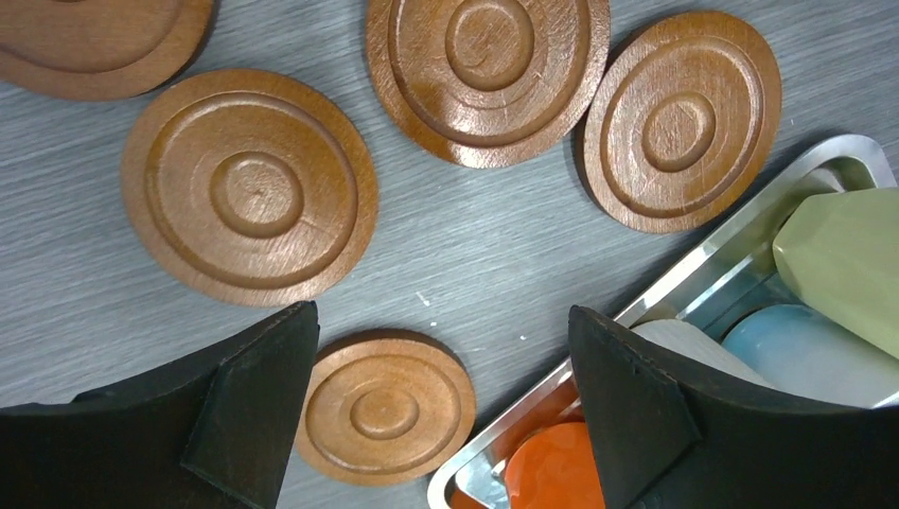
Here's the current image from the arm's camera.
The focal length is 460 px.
forward distance from the jaw tips along the tool axis to the reddish-brown coaster @ (251, 186) ... 8 centimeters.
distance camera to the tray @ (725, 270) ... 28 centimeters.
sideways offset of the tray from fingertips ... 17 centimeters to the right.
side shift to align with the reddish-brown coaster @ (251, 186) ... 9 centimeters to the left.
